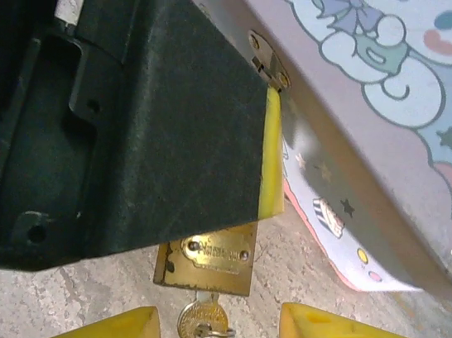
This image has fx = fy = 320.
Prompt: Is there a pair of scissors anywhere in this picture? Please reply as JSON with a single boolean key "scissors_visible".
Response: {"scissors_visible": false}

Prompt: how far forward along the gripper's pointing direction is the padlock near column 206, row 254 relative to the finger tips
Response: about 8 millimeters

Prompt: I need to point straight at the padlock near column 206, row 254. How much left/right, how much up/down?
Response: 4 millimeters left / 18 millimeters up

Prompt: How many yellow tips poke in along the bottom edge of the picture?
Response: Two yellow tips poke in along the bottom edge.

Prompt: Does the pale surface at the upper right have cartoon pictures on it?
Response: Yes, cartoon pictures

